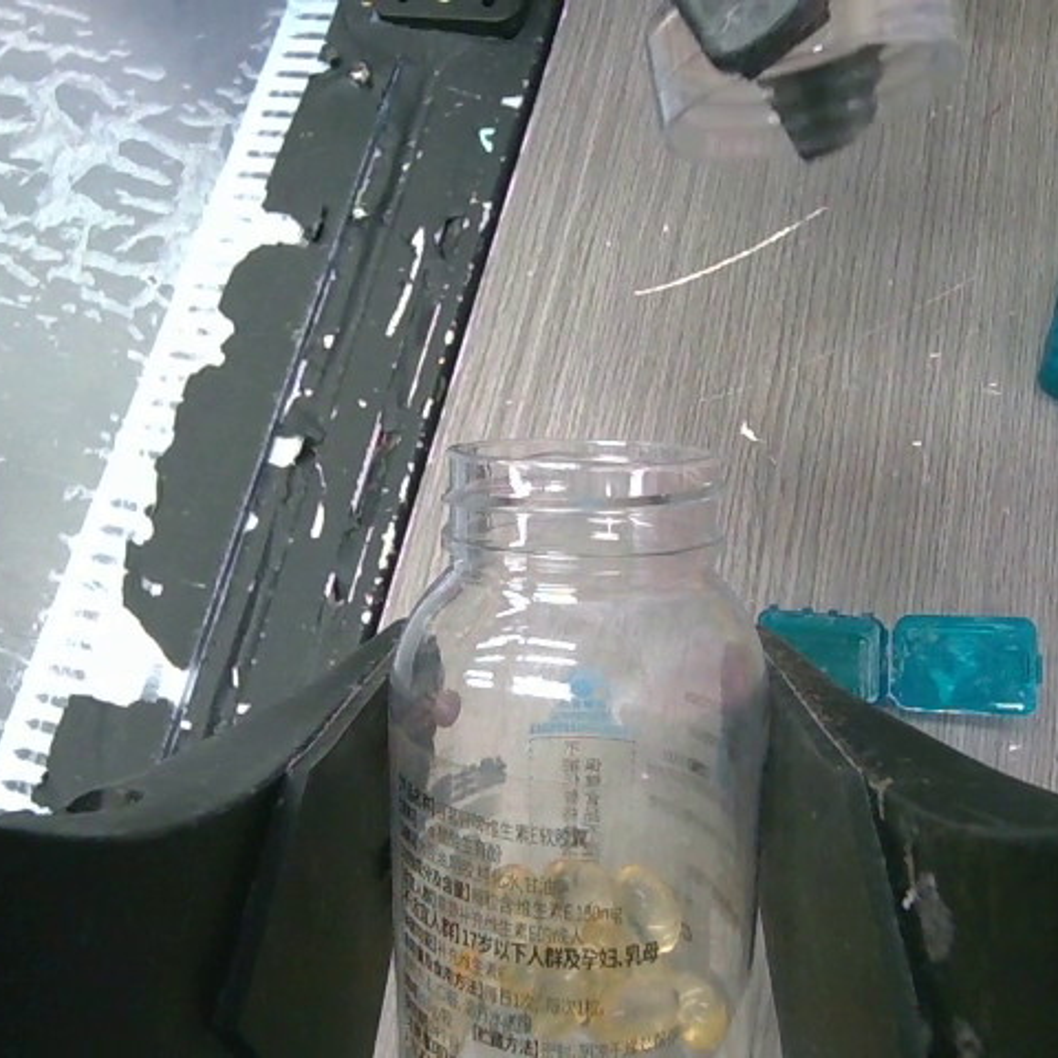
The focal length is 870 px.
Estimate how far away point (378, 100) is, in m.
0.374
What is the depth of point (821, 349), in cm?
31.3
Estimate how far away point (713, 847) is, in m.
0.102
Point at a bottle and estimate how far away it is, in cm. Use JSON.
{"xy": [576, 717], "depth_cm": 9.5}
